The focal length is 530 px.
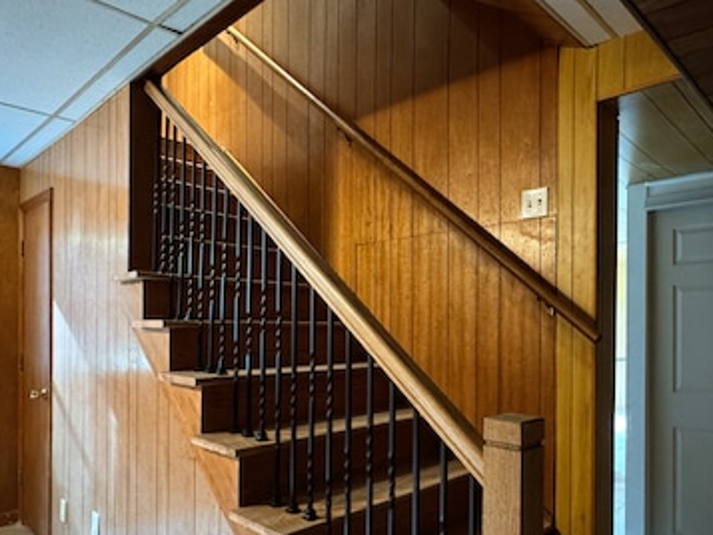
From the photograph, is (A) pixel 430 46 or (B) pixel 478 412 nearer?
(B) pixel 478 412

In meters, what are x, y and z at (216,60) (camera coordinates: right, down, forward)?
(-0.87, -1.33, 3.95)

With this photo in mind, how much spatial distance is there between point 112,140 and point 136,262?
0.60m

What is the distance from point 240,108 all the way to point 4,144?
1.31 m

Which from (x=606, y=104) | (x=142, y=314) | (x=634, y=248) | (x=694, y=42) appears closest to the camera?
(x=694, y=42)

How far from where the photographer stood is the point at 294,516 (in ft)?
5.07

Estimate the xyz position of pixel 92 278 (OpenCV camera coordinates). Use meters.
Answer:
(-1.23, 0.08, 2.84)

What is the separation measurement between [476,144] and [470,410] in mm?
1163

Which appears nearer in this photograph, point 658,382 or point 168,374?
point 168,374

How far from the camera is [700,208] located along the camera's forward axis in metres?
2.66

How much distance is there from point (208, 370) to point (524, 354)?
4.01 feet

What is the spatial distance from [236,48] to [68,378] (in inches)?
89.4

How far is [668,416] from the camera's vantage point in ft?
8.70

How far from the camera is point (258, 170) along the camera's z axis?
3693mm

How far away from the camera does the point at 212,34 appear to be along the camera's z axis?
2.24 metres

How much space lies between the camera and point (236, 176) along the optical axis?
6.36ft

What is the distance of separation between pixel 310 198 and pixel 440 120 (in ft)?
3.30

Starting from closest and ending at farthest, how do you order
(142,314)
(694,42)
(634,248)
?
1. (694,42)
2. (142,314)
3. (634,248)

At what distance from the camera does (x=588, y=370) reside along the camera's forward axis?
184 cm

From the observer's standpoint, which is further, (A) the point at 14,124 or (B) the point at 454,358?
(A) the point at 14,124

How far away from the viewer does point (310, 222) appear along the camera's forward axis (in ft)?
10.6

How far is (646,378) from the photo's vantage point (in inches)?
108

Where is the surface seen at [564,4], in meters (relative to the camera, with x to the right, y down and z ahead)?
(0.66, -0.81, 1.68)
